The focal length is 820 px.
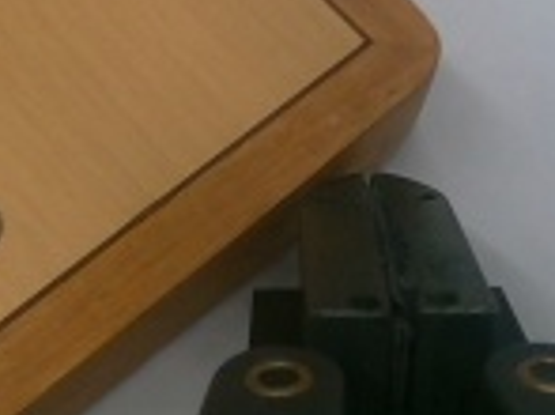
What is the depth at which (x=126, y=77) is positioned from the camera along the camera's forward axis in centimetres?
12.7

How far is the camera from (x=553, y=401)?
0.224 feet

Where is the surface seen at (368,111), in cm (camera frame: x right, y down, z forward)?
(1.4, -1.5, 12.5)

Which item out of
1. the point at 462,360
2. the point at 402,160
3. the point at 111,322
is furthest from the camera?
the point at 402,160

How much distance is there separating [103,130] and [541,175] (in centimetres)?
7.7

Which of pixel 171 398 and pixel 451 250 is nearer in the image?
pixel 451 250

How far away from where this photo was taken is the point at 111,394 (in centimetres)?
13.5

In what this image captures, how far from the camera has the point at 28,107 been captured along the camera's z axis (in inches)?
4.90

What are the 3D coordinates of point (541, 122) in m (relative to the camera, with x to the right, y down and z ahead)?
(0.049, -0.016, 0.150)

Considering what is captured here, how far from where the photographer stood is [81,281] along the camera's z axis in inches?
4.57

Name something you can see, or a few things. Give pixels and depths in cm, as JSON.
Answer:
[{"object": "board", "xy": [330, 133], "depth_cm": 12.4}]

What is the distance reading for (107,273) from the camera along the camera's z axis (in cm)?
11.7

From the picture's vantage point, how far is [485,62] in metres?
0.154

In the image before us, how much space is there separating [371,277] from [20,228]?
5.8 cm

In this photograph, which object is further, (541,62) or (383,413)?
(541,62)

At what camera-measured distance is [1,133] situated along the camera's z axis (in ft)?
0.404
